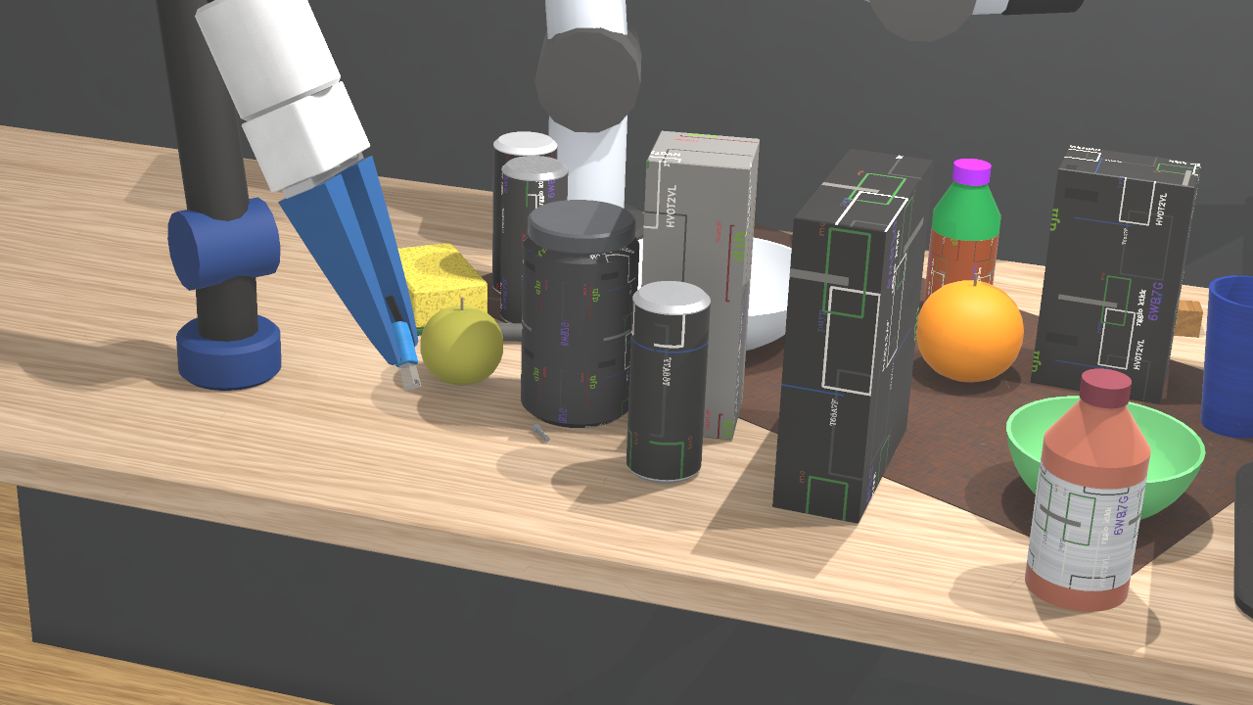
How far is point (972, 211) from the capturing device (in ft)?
5.205

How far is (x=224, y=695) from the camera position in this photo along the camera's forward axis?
8.530ft

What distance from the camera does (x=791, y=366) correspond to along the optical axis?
129.2 centimetres

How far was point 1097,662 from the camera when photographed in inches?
47.07

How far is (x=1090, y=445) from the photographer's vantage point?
1192 millimetres

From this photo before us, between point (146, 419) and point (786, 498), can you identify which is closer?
point (786, 498)

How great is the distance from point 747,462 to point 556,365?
154 mm

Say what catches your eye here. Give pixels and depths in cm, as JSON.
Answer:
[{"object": "bottle", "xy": [963, 229], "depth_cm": 158.8}]

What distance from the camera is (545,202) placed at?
1.555 meters

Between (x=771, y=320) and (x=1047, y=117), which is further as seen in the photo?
(x=1047, y=117)

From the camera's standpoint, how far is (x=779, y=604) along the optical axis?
1245 mm

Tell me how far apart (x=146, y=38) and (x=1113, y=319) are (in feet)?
4.160

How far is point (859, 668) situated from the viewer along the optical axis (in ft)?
7.662

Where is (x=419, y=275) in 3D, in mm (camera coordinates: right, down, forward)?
(-169, -63, 1598)

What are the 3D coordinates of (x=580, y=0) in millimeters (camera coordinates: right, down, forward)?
(-38, -293, 1635)

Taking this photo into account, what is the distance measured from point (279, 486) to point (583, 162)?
18.79 inches

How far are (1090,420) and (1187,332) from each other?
0.484 metres

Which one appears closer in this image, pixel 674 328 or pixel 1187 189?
pixel 674 328
